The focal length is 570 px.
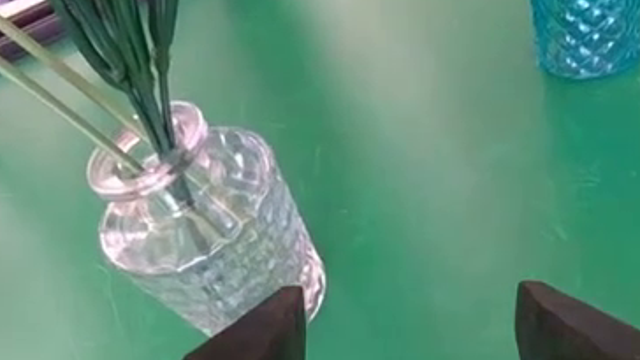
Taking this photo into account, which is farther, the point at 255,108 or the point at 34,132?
the point at 34,132

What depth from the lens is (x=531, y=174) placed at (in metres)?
0.26

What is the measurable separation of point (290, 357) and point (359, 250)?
0.18m

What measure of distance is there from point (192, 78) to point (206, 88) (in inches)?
1.01

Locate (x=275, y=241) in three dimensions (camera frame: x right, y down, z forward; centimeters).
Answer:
(-1.6, 2.3, 21.1)

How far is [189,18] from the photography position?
0.50 metres

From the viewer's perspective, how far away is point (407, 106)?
0.32 metres

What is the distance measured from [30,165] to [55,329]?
6.77 inches

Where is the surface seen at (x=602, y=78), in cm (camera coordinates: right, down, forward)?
(14.0, -5.0, 27.9)

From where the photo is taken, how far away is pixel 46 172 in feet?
1.36

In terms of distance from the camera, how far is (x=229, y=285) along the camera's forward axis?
204 mm

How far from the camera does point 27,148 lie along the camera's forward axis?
0.45 metres

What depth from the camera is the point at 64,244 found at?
348 millimetres

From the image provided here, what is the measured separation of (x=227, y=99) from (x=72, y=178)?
11.8 centimetres

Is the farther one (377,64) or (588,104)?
(377,64)

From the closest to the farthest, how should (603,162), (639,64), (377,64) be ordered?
(603,162) → (639,64) → (377,64)

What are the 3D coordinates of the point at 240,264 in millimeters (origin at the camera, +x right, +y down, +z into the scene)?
(-28, 30, 202)

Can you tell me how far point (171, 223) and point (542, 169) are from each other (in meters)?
0.16

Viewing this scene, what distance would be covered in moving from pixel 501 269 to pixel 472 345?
1.39 inches

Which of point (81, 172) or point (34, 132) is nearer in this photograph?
point (81, 172)

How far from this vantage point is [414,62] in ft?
1.13

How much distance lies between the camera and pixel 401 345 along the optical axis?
0.726 feet

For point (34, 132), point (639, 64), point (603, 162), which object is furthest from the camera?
point (34, 132)
